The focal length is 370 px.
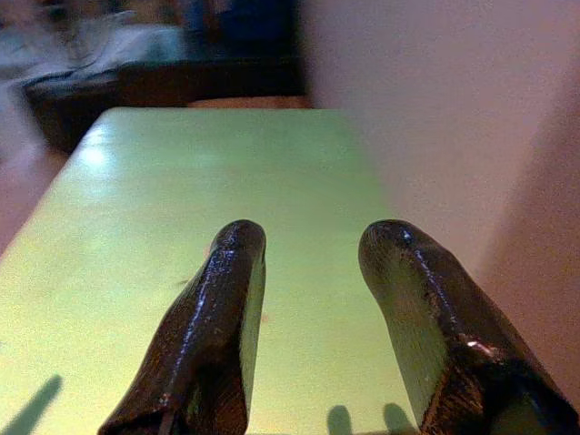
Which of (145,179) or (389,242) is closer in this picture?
(389,242)

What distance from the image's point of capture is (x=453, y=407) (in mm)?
62

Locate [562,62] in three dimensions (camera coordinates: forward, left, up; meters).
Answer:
(0.192, -0.143, 0.081)

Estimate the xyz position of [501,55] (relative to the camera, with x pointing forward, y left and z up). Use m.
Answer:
(0.235, -0.137, 0.104)

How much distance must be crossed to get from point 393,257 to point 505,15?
0.742ft

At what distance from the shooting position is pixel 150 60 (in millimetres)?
957

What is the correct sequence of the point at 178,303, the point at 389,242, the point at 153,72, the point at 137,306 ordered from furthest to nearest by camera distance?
the point at 153,72
the point at 137,306
the point at 389,242
the point at 178,303

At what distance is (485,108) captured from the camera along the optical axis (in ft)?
0.842

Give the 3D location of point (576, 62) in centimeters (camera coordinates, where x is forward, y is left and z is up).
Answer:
(18.4, -14.4, 7.8)

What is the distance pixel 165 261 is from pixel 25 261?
0.152 meters

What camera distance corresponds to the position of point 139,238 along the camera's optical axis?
424 mm

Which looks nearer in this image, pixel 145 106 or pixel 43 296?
pixel 43 296

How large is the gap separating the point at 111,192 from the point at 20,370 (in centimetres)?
25.3

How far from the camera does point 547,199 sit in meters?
0.218

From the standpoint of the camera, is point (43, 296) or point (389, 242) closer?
point (389, 242)

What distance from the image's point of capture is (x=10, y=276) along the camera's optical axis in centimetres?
38.1

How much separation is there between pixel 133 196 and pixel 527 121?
444mm

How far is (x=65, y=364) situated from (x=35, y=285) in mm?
111

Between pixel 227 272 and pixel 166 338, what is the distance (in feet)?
0.055

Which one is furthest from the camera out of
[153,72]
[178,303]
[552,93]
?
[153,72]

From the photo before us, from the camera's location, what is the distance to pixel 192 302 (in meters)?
0.066

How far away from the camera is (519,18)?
0.217 m

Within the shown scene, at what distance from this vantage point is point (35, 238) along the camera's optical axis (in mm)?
423
